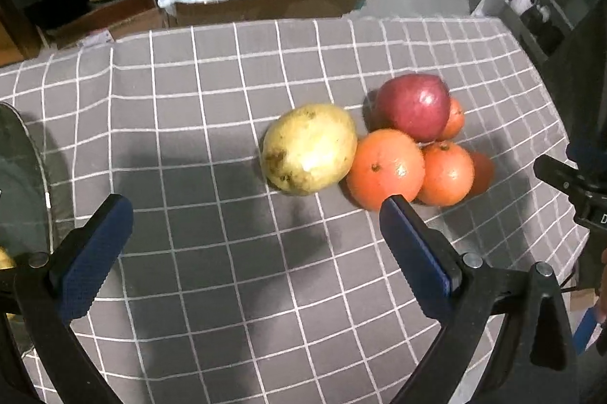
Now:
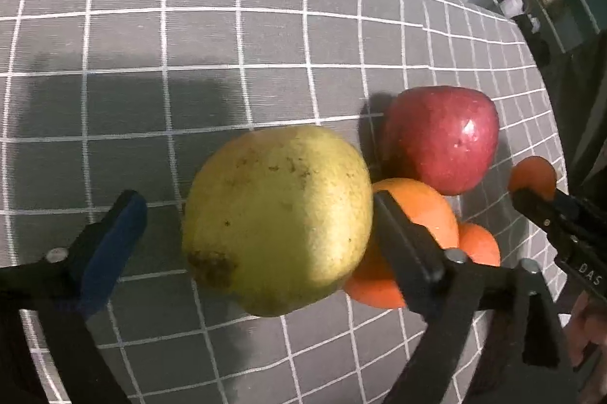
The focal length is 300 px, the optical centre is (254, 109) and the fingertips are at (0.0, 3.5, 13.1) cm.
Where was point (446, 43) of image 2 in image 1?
[427, 49]
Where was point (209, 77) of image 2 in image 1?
[269, 91]
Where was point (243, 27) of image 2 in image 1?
[284, 62]
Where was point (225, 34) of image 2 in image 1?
[275, 67]
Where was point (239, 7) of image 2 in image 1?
[281, 51]
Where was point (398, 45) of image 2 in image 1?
[385, 58]
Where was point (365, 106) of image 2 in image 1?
[365, 99]
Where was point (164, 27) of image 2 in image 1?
[240, 66]
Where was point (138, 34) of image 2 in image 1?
[226, 71]
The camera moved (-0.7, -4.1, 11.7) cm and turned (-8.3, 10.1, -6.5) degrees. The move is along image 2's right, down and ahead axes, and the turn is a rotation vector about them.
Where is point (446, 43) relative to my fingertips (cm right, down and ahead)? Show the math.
Match in image 1: (427, 49)
Lens distortion: significant, but it mostly cancels in the depth
Without the rotation = (427, 49) rotated by (8.3, -10.1, 6.5) degrees = (375, 26)
Parallax in x = 375 − 446 = -71 px
Pixels from centre = 375 − 254 = 121 px
Depth = (focal length × move right − pixels from centre × move ahead) ÷ parallax = (300 × (-0.7) − 121 × 11.7) ÷ (-71) = (-210 − 1415.7) ÷ (-71) = -1625.7 ÷ (-71) = 22.9 cm
Right of the camera ≈ 17.6 cm
Down from the camera ≈ -6.2 cm
From the fingertips = (right, down, depth) − fingertips = (17.6, -6.2, 22.9) − (0.0, 3.5, 13.1) = (17.6, -9.7, 9.8) cm
Between the fingers? no
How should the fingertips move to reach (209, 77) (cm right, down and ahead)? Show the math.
Match in image 1: (269, 91)
Lens distortion: small
Without the rotation = (269, 91) rotated by (8.3, -10.1, 6.5) degrees = (220, 45)
Parallax in y = 45 − 77 = -32 px
Pixels from centre = 45 − 109 = -64 px
Depth = (focal length × move down − pixels from centre × move ahead) ÷ parallax = (300 × (-4.1) − (-64) × 11.7) ÷ (-32) = (-1230 − (-748.8)) ÷ (-32) = -481.2 ÷ (-32) = 15.0 cm
Right of the camera = (x − centre x) × depth ÷ focal length = (209 − 254) × 15.0 ÷ 300 = -2.2 cm
Down from the camera = (y − centre y) × depth ÷ focal length = (77 − 109) × 15.0 ÷ 300 = -1.6 cm
From the fingertips = (right, down, depth) − fingertips = (-2.2, -1.6, 15.0) − (0.0, 3.5, 13.1) = (-2.2, -5.1, 1.9) cm
Between the fingers? no
